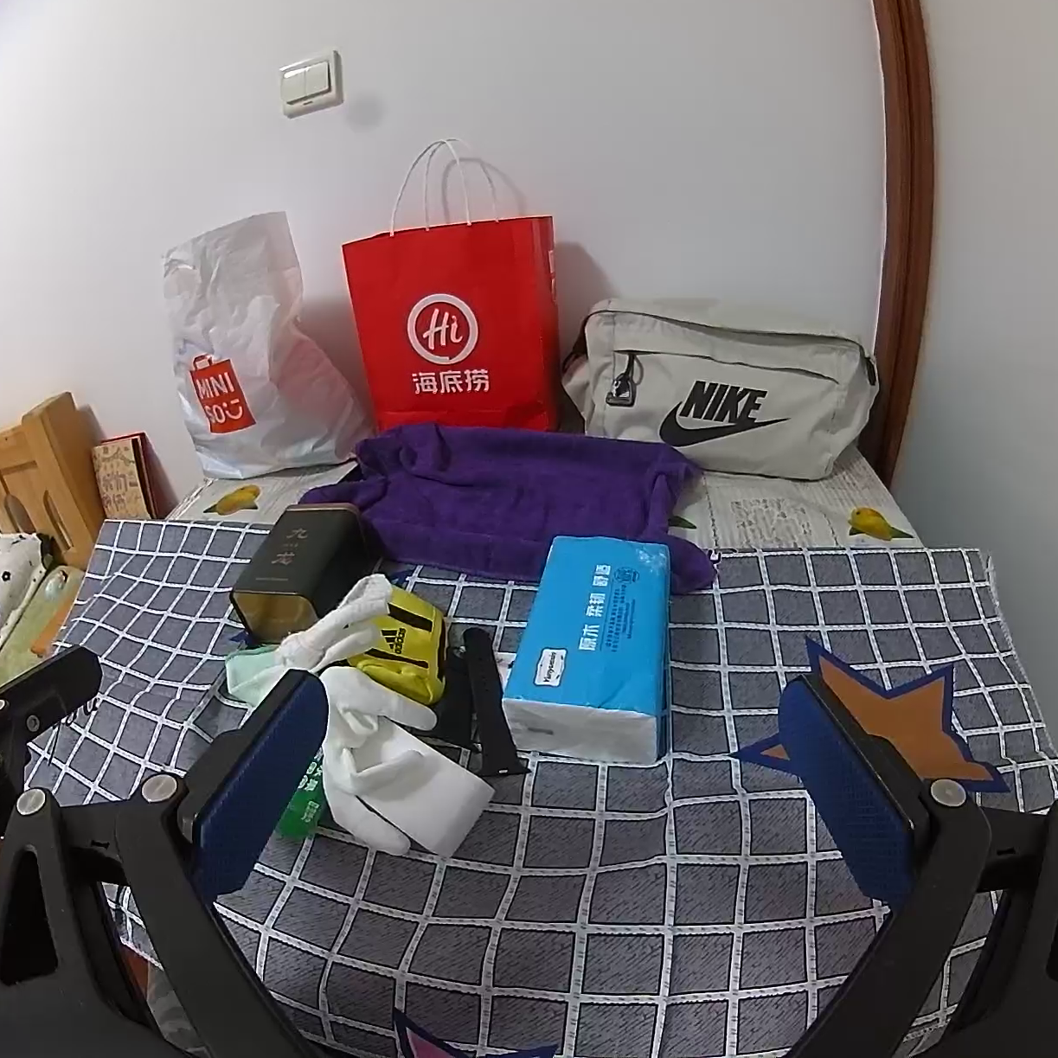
In the comparison between the blue tissue pack at (x=587, y=676) and the grey Nike bag at (x=760, y=392), the closer to the camera is the blue tissue pack.
The estimated width of the blue tissue pack at (x=587, y=676) is 9.0 centimetres.
Judging by eye, the red paper bag at (x=453, y=306) is 55.8 centimetres from the camera.
